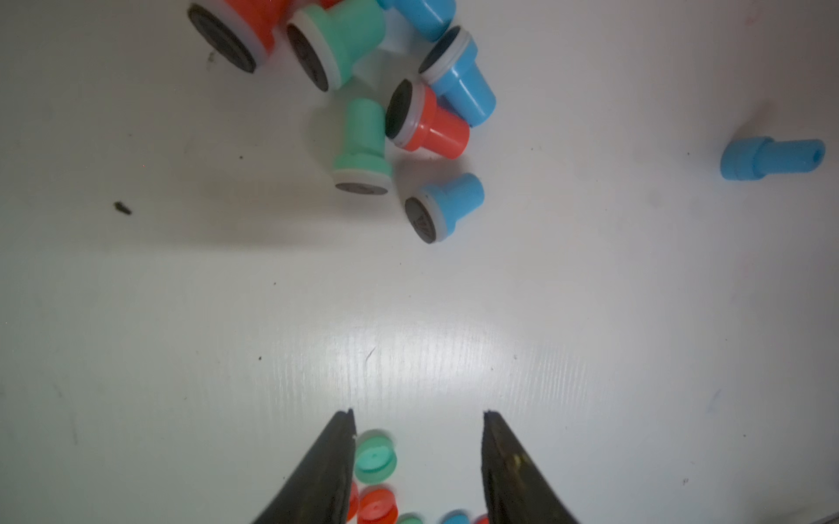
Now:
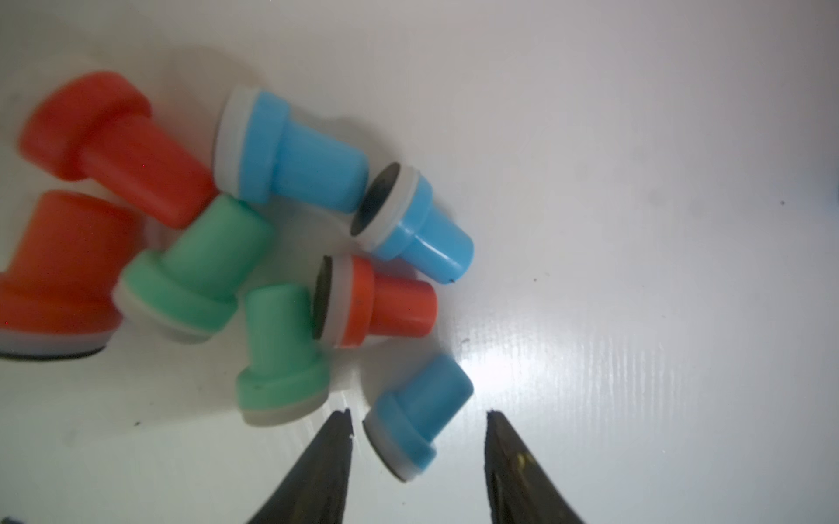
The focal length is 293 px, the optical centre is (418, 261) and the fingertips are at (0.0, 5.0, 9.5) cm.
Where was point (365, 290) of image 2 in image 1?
[429, 110]
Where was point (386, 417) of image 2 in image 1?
[431, 189]
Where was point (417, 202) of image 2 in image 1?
[466, 55]
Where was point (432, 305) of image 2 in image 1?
[466, 134]
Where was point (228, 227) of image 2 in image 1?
[368, 10]
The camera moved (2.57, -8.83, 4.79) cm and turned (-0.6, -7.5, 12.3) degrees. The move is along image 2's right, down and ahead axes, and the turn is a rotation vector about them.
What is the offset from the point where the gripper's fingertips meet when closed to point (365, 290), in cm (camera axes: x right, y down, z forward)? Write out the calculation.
Match in image 1: (429, 110)
Lens distortion: small, but non-square pixels can throw off triangulation
Depth: about 8.1 cm
Right of the camera = (x - centre x) * depth / focal length = (365 - 418) * 8.1 / 293 = -1.5 cm
Down from the camera = (y - centre y) * depth / focal length = (290 - 261) * 8.1 / 293 = 0.8 cm
Offset = (right, down, depth) - fingertips = (-1.5, 0.8, 8.1) - (0.0, 5.0, 9.5) = (-1.5, -4.2, -1.4) cm
Between the fingers? no
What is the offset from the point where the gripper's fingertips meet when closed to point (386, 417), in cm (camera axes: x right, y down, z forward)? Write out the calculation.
Match in image 1: (431, 189)
Lens distortion: small
With the camera's turn undone = (431, 189) rotated by (0.6, 7.5, -12.3) degrees = (453, 180)
Shift in y = 180 - 417 = -237 px
Pixels from centre = 180 - 261 = -81 px
Depth = (focal length * move down - pixels from centre * move ahead) / shift = (293 * (-8.83) - (-81) * 4.79) / (-237) = (-2587.19 - (-387.99)) / (-237) = -2199.2 / (-237) = 9.3 cm
Right of the camera: about -1.0 cm
Down from the camera: about 4.6 cm
Offset = (right, down, depth) - fingertips = (-1.0, 4.6, 9.3) - (0.0, 5.0, 9.5) = (-1.0, -0.4, -0.2) cm
Between the fingers? yes
